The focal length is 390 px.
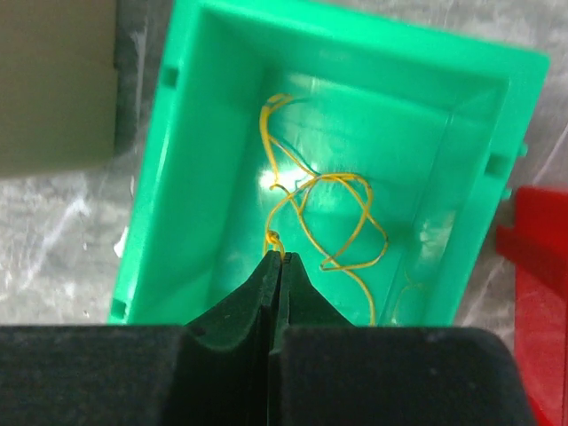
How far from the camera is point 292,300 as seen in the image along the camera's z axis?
3.67 inches

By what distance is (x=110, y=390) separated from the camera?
3.0cm

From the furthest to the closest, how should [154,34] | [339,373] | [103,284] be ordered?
[103,284], [154,34], [339,373]

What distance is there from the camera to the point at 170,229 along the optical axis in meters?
0.156

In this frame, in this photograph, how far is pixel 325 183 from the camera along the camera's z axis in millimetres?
203

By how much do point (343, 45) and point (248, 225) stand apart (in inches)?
4.56

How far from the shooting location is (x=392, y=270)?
0.201 meters

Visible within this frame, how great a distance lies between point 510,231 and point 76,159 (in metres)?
0.210

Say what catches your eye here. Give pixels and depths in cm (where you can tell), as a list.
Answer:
- yellow cable (333,177)
- green bin (180,177): 15.0 cm

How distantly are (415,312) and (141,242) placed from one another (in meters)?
0.105

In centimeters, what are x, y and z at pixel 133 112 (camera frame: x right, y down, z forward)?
(-8.6, -5.8, 22.3)

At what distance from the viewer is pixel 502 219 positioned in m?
0.188

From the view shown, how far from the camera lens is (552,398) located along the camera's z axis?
149 millimetres

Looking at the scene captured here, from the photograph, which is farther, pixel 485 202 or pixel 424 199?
pixel 424 199

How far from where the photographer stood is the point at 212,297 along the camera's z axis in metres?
0.226

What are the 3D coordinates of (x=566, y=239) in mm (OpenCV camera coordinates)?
(98, 9, 129)

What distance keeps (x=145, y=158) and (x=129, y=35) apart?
118 millimetres

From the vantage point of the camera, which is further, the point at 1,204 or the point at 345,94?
the point at 1,204
